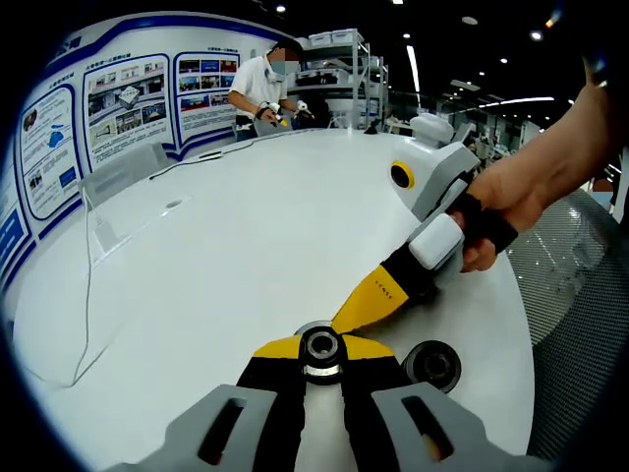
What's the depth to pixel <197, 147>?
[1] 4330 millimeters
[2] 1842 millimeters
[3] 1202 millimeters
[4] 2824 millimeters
[2]
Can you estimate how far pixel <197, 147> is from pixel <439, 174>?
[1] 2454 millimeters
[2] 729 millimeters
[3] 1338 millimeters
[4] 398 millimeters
[1]
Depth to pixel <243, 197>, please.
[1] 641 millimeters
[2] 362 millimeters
[2]
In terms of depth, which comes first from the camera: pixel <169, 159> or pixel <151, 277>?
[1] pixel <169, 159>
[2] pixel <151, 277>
[2]
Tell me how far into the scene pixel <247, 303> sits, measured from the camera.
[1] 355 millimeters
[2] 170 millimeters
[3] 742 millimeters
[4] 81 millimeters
[2]
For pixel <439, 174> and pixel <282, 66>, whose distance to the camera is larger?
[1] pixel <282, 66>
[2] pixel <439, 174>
[1]
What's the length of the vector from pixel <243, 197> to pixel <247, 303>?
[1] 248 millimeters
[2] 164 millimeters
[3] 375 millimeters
[1]
